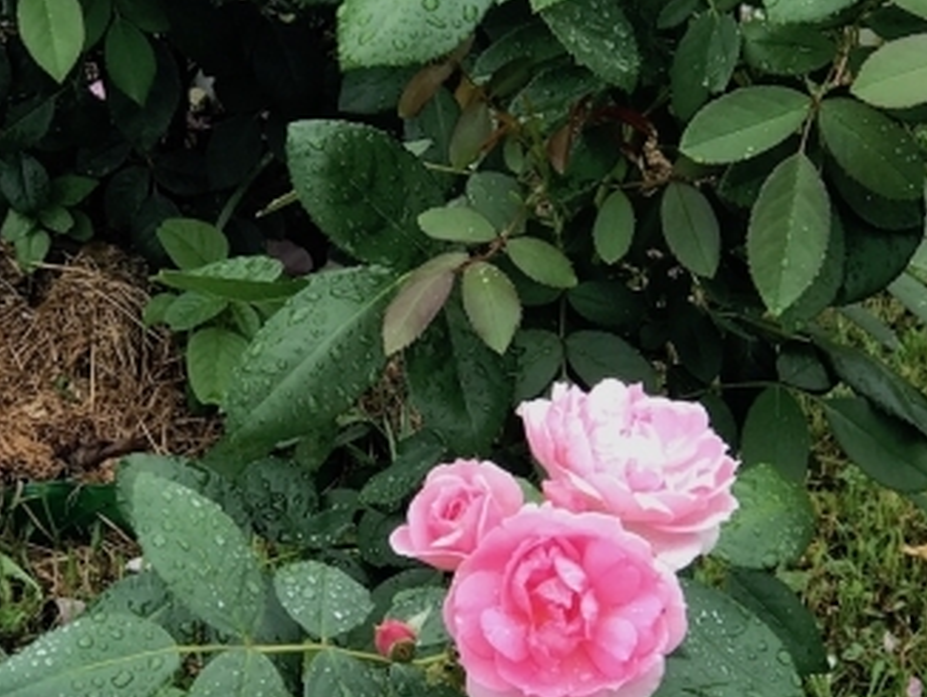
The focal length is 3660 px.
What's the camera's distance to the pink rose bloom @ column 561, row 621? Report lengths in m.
1.22

